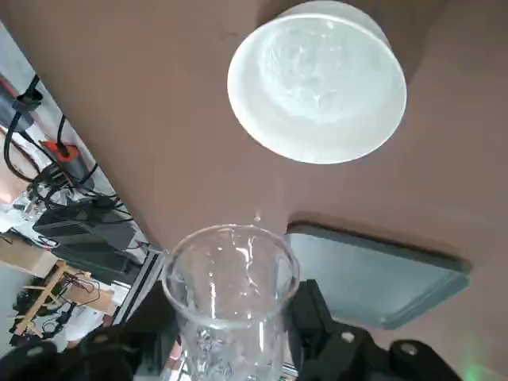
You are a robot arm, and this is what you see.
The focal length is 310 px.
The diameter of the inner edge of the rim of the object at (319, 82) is 11.2cm.
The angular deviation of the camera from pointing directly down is 57°.
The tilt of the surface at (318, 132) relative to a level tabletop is 42°.
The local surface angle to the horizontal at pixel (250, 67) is 62°.
